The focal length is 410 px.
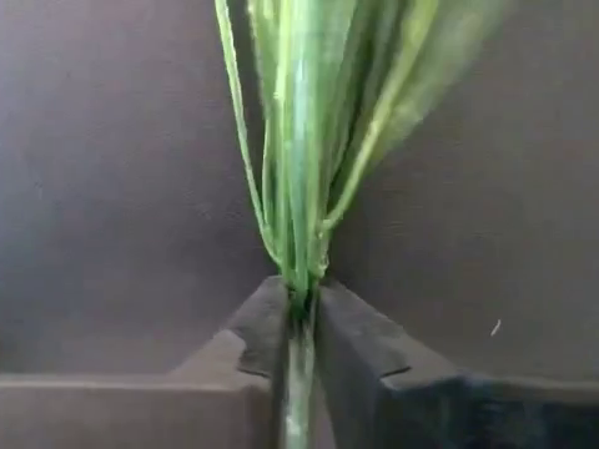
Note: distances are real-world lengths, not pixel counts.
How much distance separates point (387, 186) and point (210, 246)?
1.91 inches

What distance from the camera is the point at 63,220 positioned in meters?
0.104

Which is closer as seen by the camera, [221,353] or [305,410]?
[221,353]

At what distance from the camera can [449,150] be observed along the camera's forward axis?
10.4 cm

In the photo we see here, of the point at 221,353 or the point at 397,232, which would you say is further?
the point at 397,232

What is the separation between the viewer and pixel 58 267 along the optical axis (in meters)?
0.106

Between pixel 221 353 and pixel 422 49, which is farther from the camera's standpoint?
pixel 422 49

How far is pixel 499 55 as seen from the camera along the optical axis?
0.335 ft

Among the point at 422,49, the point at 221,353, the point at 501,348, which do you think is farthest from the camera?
the point at 501,348

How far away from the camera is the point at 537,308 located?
0.117 metres

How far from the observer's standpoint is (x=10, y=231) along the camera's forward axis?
10.4 centimetres

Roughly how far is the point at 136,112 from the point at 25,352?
0.077 meters

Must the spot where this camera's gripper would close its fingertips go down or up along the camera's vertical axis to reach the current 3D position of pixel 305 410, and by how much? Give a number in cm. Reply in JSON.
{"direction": "down", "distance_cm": 3.0}

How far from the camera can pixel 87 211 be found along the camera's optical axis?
104 millimetres

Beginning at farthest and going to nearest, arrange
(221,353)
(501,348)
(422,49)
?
1. (501,348)
2. (422,49)
3. (221,353)

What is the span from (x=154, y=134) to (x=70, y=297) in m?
0.052

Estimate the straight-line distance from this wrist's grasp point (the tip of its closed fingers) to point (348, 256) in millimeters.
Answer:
17

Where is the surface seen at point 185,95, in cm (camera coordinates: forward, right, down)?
(10.0, -2.9, -3.3)

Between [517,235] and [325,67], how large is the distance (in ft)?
0.227

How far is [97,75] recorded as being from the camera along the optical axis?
0.098m

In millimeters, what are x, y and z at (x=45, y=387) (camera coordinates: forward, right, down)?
(33, -22, 14)

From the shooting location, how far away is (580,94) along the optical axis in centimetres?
10.7

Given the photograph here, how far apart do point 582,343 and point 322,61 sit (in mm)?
107

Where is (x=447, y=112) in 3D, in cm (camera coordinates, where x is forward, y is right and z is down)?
(10.0, 3.5, -2.7)

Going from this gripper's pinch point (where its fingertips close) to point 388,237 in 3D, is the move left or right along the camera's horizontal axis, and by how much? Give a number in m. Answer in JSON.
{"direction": "right", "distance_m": 0.022}

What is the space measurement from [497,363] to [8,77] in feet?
0.501

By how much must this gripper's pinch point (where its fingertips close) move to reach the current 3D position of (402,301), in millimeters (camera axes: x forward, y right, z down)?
(4, 27, 1)
